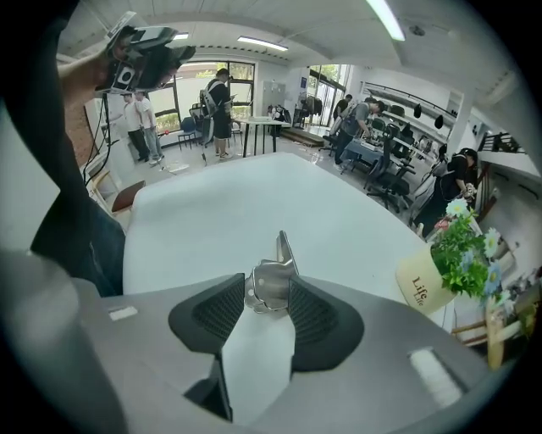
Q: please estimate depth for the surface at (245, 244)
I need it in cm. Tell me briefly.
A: Close to 22.1 cm.
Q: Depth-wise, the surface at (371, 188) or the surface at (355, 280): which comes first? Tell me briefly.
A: The surface at (355, 280), it seems.
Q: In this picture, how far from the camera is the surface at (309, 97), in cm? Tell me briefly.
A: Somewhere near 401.1 cm.
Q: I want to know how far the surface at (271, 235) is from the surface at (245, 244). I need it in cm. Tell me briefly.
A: Straight line: 5.2 cm.
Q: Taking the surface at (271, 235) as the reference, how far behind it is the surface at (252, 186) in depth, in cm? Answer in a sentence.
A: The surface at (252, 186) sits 10.5 cm further back.
